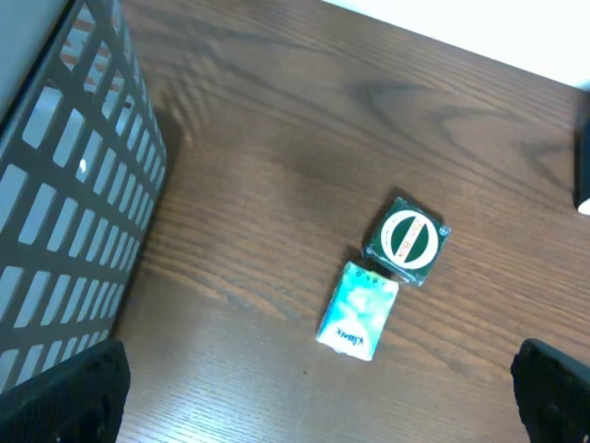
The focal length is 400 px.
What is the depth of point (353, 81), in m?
0.44
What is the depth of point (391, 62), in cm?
45.2
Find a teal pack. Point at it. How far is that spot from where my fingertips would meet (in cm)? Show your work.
Where the fingertips would meet: pixel (313, 363), depth ≈ 9.5 cm
Teal pack: pixel (365, 293), depth ≈ 35.5 cm
Ahead = object depth − fingertip depth = 35.5 − 9.5 = 26.0 cm
Right of the fingertips ≈ 4.3 cm
Down from the fingertips ≈ 3.0 cm
Distance = √(ahead² + right² + down²) = √(26.0² + 4.3² + 3.0²) = 26.5 cm
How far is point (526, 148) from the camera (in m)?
0.44
